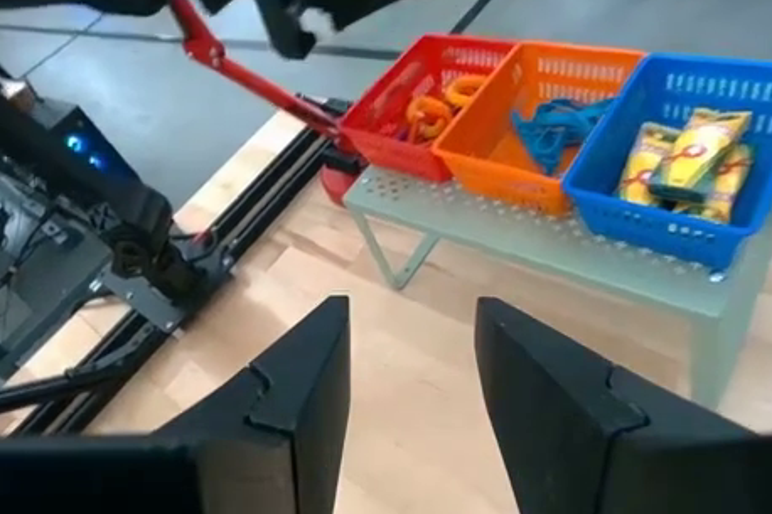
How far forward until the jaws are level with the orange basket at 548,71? 16.4 inches
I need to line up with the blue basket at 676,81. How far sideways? 8.9 inches to the right
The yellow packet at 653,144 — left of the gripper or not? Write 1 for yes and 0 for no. 0
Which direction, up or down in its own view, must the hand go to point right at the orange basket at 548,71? up
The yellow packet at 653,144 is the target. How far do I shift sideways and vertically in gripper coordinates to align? 7.9 inches to the right, 1.1 inches down
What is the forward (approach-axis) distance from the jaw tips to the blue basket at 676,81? 13.2 inches
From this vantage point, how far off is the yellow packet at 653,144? 15.9 inches
